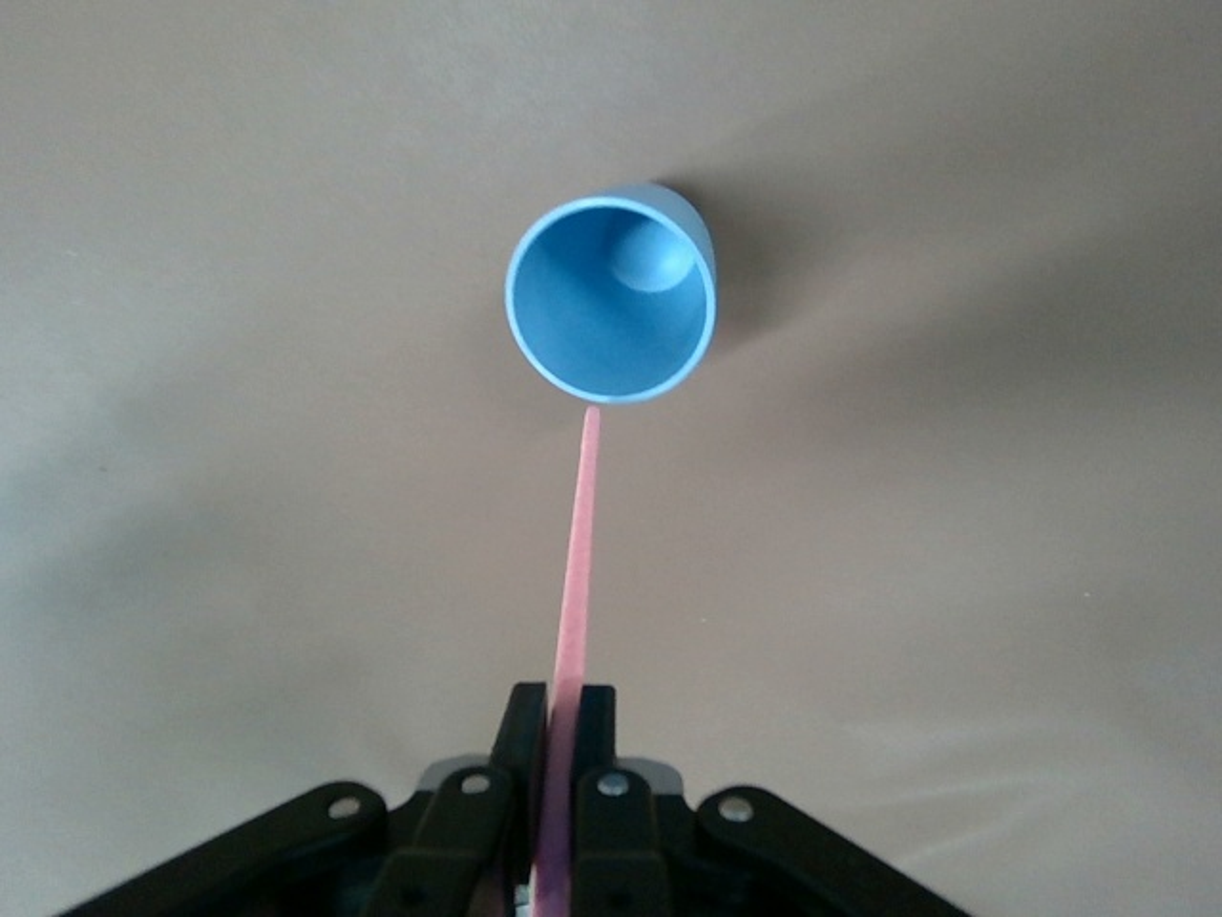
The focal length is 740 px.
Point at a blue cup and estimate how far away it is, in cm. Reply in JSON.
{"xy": [613, 276], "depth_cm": 36.8}
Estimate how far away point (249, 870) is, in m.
0.096
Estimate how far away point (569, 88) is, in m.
0.335
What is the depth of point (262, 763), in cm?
63.9
